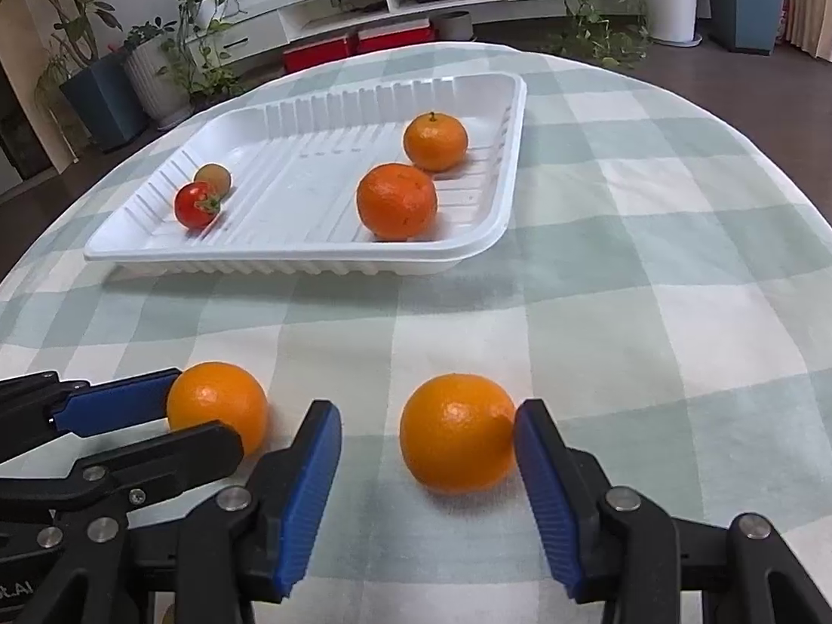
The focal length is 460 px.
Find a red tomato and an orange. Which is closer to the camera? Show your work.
Red tomato: pixel (195, 204), depth ≈ 26.7 cm
Orange: pixel (455, 425), depth ≈ 11.9 cm
Comparison: 11.9 < 26.7
Closer to the camera: orange
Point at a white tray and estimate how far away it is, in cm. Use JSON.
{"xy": [296, 157], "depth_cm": 32.2}
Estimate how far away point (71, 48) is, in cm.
177.6
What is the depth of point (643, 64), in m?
1.488
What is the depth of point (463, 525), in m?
0.128
